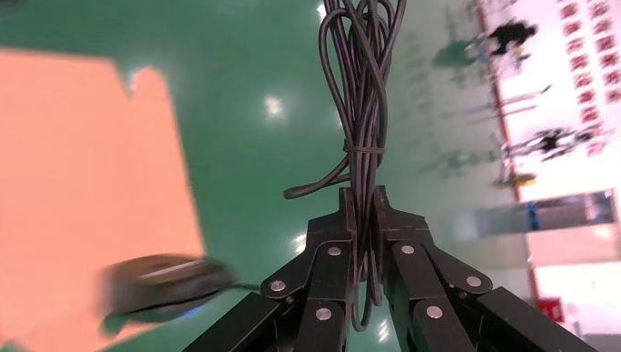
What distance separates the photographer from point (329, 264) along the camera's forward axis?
108 mm

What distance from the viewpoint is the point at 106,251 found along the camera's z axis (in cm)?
45.3

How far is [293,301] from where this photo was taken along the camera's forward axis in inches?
3.88

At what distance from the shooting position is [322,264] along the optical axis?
0.356 ft

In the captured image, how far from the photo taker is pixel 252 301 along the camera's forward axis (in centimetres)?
9.5

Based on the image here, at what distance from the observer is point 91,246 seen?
44.3 cm

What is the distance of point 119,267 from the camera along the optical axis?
0.458 metres
